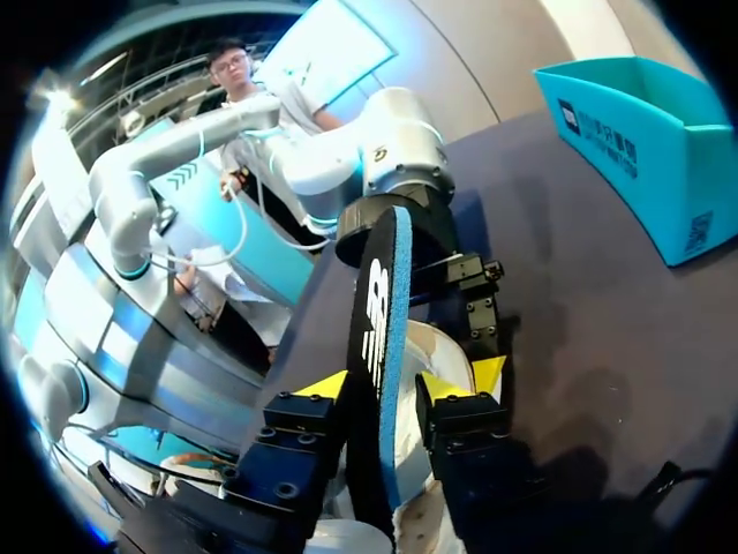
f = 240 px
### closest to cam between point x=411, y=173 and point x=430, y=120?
point x=411, y=173

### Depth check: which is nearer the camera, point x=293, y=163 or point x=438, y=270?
point x=438, y=270

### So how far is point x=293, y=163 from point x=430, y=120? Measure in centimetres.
18.2 cm

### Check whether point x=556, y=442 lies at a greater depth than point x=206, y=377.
no

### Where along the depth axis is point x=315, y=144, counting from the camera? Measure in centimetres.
27.2 cm

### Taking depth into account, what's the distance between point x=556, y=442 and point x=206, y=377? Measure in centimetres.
79.8 cm

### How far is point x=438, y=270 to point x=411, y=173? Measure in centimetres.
9.7 cm

